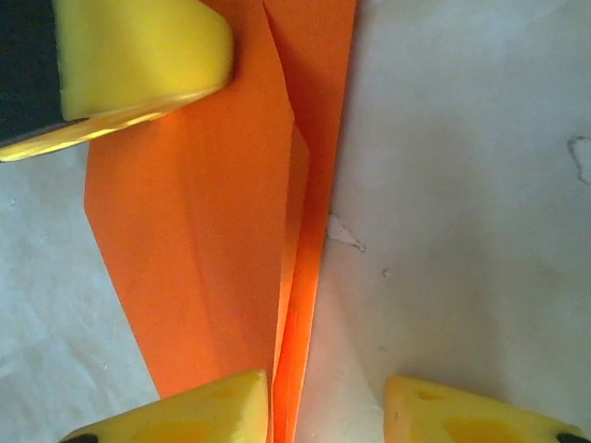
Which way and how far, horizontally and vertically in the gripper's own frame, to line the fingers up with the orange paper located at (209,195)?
Left by 3 centimetres, then up by 3 centimetres.
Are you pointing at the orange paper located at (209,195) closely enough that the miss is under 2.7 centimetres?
No.
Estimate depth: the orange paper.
12 centimetres.
